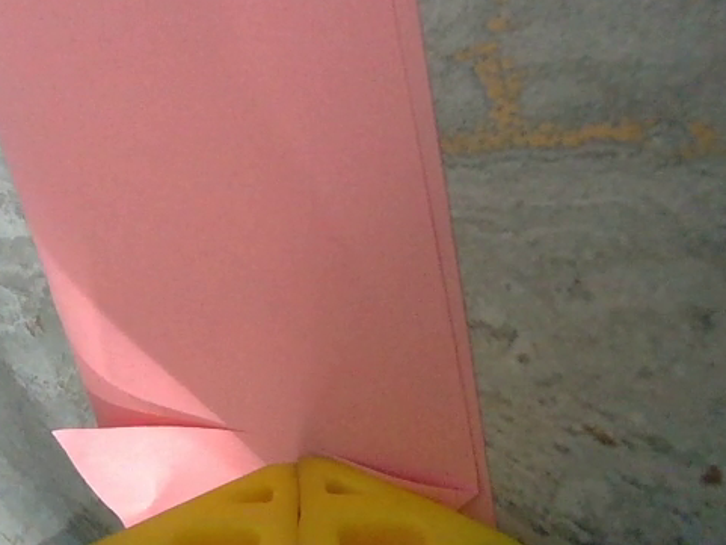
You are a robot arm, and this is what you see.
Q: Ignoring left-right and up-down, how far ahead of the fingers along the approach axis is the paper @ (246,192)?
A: I'd say 11 mm.
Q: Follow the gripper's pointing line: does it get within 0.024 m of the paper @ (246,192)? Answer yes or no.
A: No
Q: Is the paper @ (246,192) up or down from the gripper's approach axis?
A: Move the gripper up.
